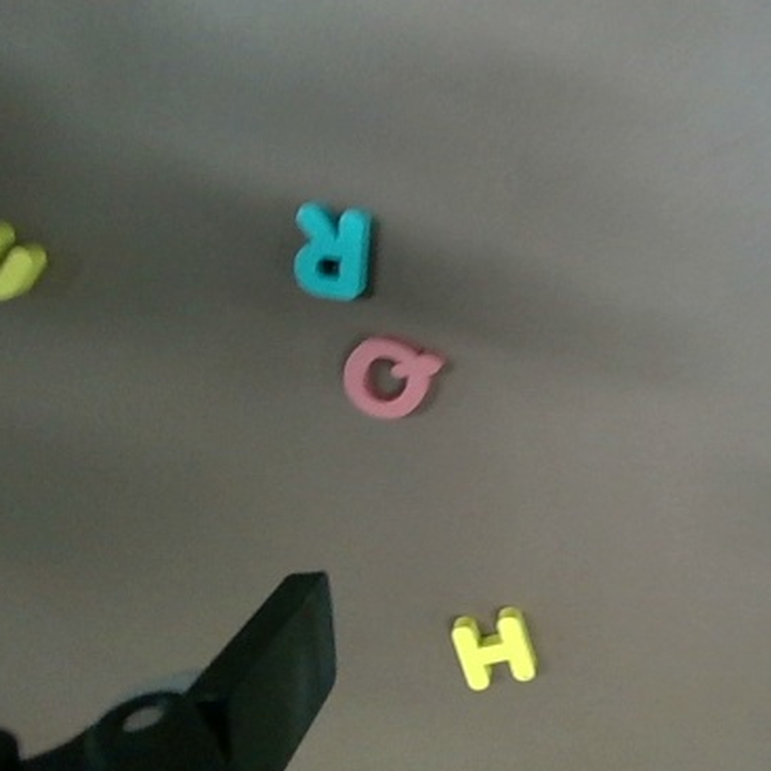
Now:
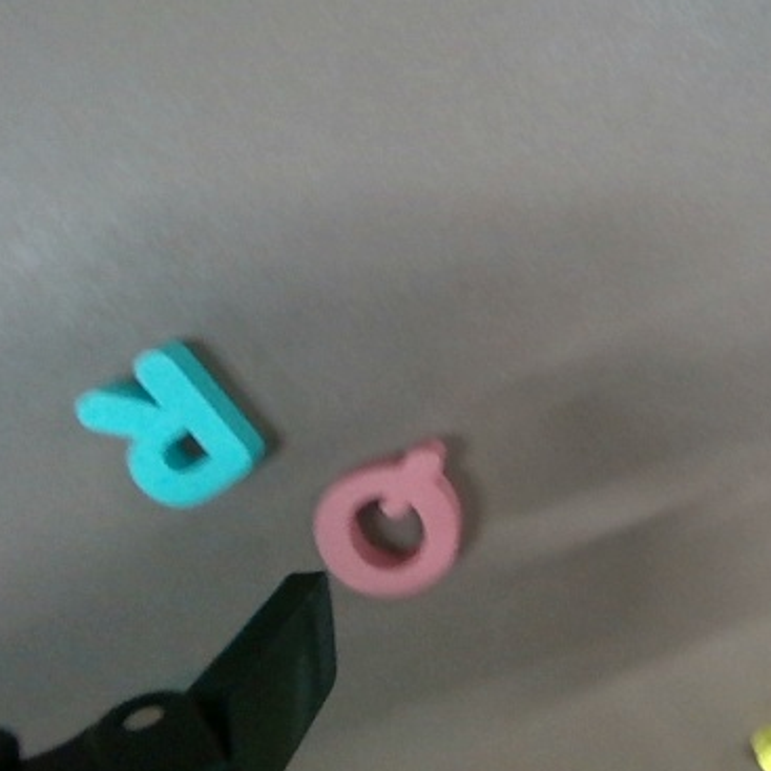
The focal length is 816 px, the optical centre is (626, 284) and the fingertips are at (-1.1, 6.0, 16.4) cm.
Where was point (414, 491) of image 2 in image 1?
[414, 372]
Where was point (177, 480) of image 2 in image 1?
[314, 277]
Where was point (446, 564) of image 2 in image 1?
[399, 416]
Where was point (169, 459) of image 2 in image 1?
[319, 264]
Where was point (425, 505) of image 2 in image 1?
[414, 382]
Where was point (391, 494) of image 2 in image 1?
[402, 365]
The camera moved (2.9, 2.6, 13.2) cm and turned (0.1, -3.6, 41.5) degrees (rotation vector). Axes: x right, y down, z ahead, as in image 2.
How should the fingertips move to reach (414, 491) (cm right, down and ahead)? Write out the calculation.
In image 1: (414, 372)
Lens distortion: small
Corrected for the turn = (414, 372) rotated by (-0.1, 3.6, -41.5) degrees = (574, 472)
Parallax in x = 574 − 414 = 160 px
Pixels from centre = 574 − 626 = -52 px
Depth = (focal length × move right − pixels from centre × move ahead) ÷ parallax = (816 × 2.9 − (-52) × 13.2) ÷ 160 = (2366.4 − (-686.4)) ÷ 160 = 3052.8 ÷ 160 = 19.1 cm
Right of the camera = (x − centre x) × depth ÷ focal length = (414 − 626) × 19.1 ÷ 816 = -5.0 cm
Down from the camera = (y − centre y) × depth ÷ focal length = (491 − 284) × 19.1 ÷ 816 = 4.8 cm
From the fingertips = (right, down, depth) − fingertips = (-5.0, 4.8, 19.1) − (-1.1, 6.0, 16.4) = (-3.9, -1.2, 2.7) cm
Between the fingers? no
